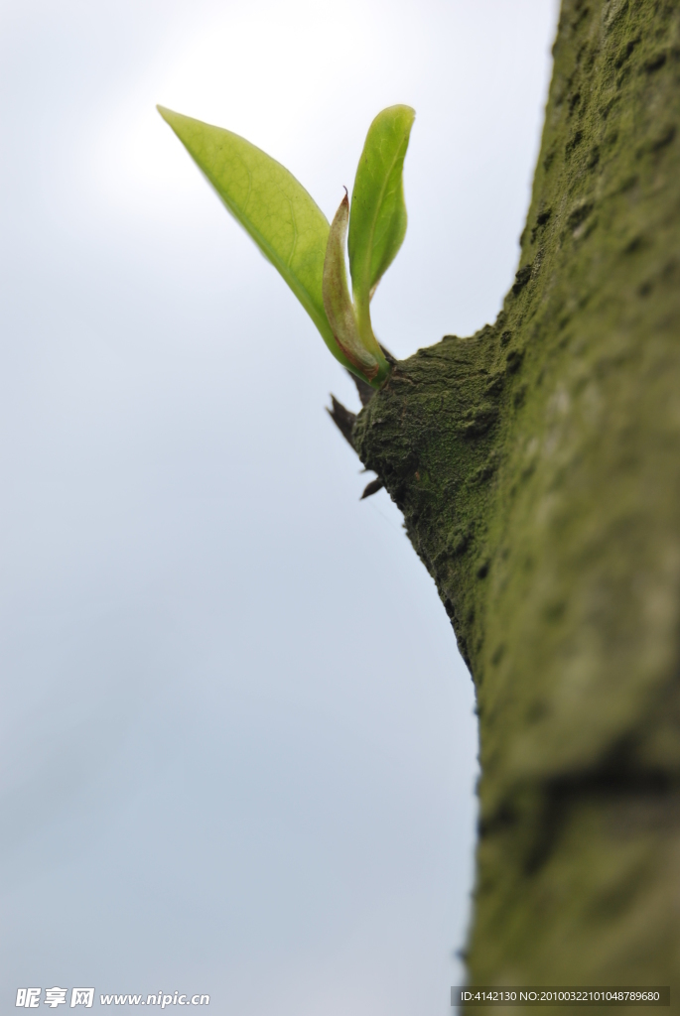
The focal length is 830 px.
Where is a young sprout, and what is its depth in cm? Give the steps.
Position in the image: (310, 227)
Edges: (162, 106), (387, 372)
Apparent size = √((387 - 162)² + (372 - 106)²) = 348 px
Physical size ≈ 4.4 cm
Distance from the camera = focal length · physical size / apparent size = 830 · 4.4 / 348 = 10.5 cm
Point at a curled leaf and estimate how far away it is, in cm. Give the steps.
Position in the image: (377, 205)
Edges: (363, 337), (393, 106)
Apparent size = √((393 - 363)² + (337 - 106)²) = 233 px
Physical size ≈ 2.9 cm
Distance from the camera = focal length · physical size / apparent size = 830 · 2.9 / 233 = 10.3 cm
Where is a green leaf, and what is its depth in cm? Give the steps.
Position in the image: (265, 211)
Edges: (160, 106), (354, 370)
Apparent size = √((354 - 160)² + (370 - 106)²) = 328 px
Physical size ≈ 4.2 cm
Distance from the camera = focal length · physical size / apparent size = 830 · 4.2 / 328 = 10.6 cm
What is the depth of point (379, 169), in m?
0.100
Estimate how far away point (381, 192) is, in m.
0.102
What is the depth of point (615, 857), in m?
0.047
